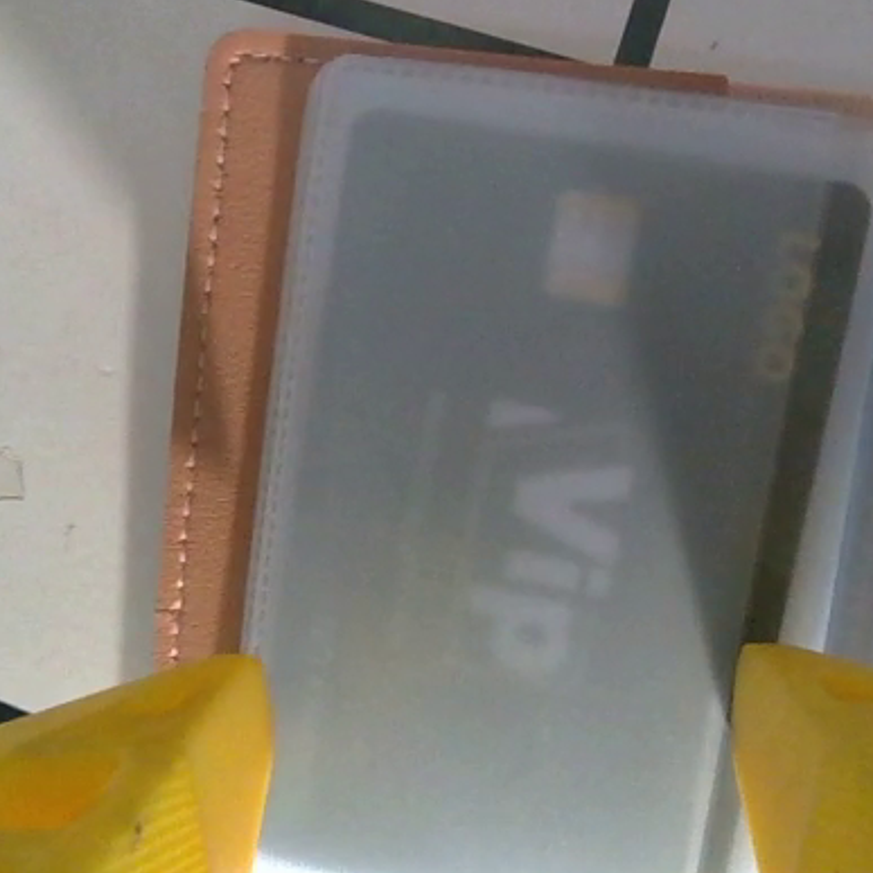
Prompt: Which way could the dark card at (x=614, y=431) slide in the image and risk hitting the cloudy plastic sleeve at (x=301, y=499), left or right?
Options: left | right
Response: left

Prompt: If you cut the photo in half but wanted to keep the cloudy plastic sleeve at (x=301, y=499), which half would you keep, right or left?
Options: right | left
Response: left

